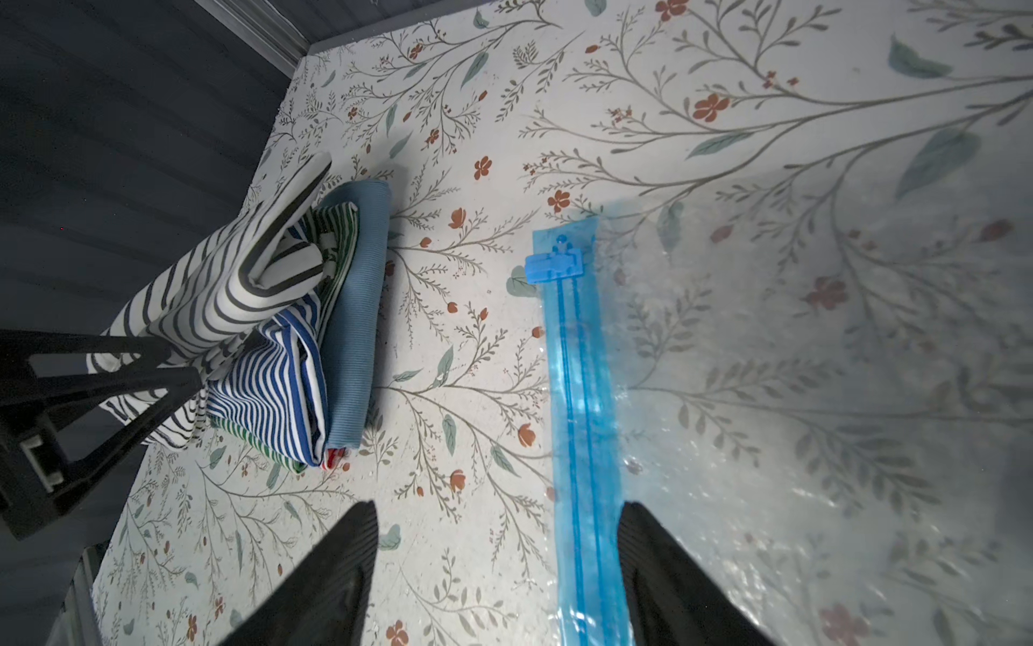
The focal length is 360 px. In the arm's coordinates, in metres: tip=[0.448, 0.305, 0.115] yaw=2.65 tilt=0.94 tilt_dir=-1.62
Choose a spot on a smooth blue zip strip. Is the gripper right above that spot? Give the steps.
Smooth blue zip strip: at (581, 392)
Going straight down, the gripper lands at: (604, 497)
Error right in the picture ≈ -0.005 m
Error up in the picture ≈ 0.045 m
Picture right, in the arm's axes = (cos(yaw), sin(yaw)) = (cos(2.65), sin(2.65)) = (-0.882, 0.472)
Picture up, in the arm's axes = (-sin(yaw), cos(yaw)) = (-0.472, -0.882)
Move = error right × picture right + error up × picture up = -0.005 × (-0.882, 0.472) + 0.045 × (-0.472, -0.882) = (-0.017, -0.042) m
New position = tip + move = (0.448, 0.305) + (-0.017, -0.042) = (0.431, 0.263) m
Length of the move = √((-0.017)² + (-0.042)²) = 0.045 m
Lined up (within 0.02 m)? 0.045 ≥ 0.02, so no
